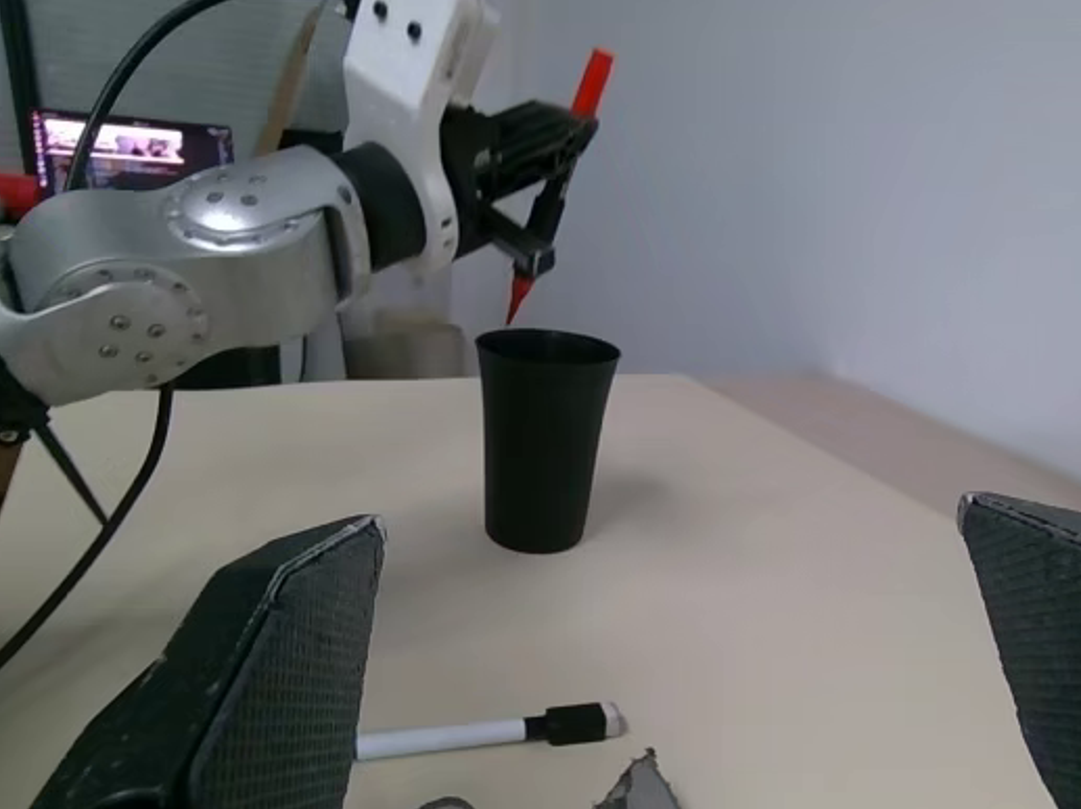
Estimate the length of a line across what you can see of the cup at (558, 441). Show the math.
Real span: about 6.6 cm
Endpoints: (484, 441), (599, 441)
Span in pixels = 599 - 484 = 115 px
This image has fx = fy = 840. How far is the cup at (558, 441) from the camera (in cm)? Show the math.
Distance = focal length * real span / span in pixels = 840 * 6.6 / 115 = 48.2 cm
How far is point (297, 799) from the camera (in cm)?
7.2
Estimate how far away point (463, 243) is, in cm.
35.2
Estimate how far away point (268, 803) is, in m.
0.066
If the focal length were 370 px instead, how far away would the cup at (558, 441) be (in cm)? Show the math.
Distance = focal length * real span / span in pixels = 370 * 6.6 / 115 = 21.2 cm
